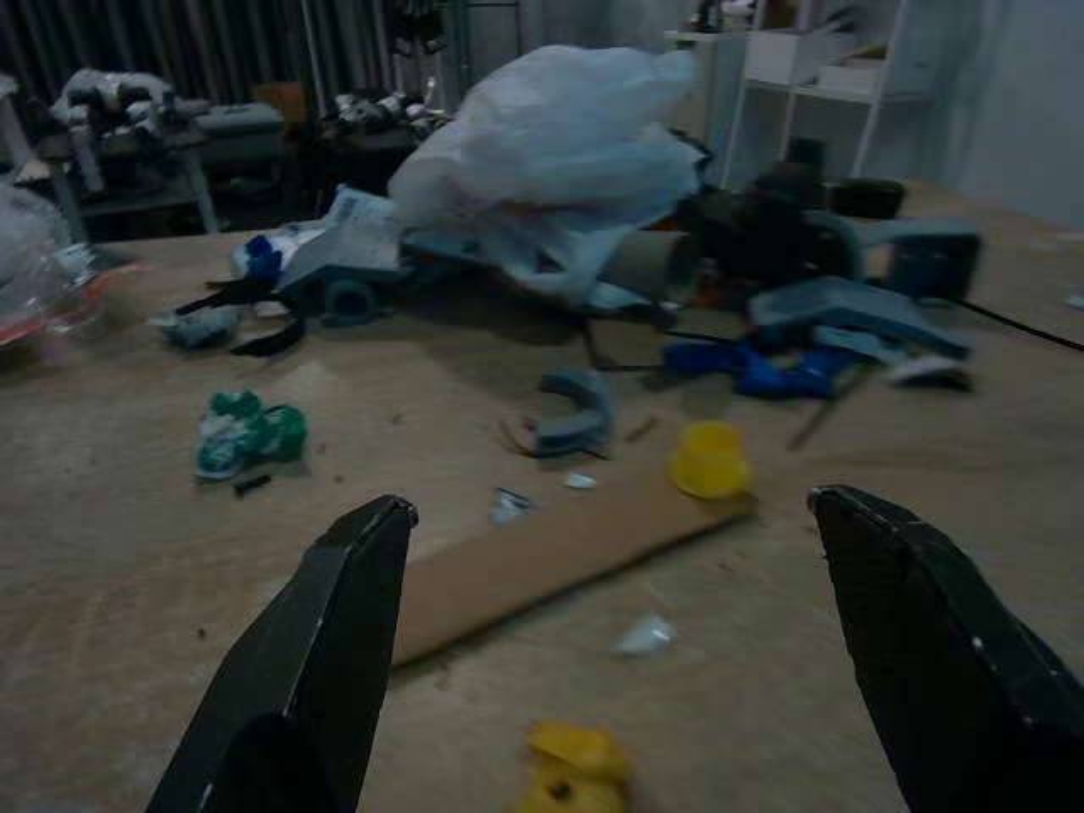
Prompt: Where in the image do you see a flat cardboard strip, and how far from the camera (in inches)? Not visible? Then just say 'not visible'.
Response: <559, 556>, 9.6 in

Prompt: Point to the small yellow cap, then give the depth in inches. Not visible? Then just say 'not visible'.
Response: <710, 459>, 11.1 in

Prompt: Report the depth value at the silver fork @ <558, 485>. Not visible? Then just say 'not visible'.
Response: not visible

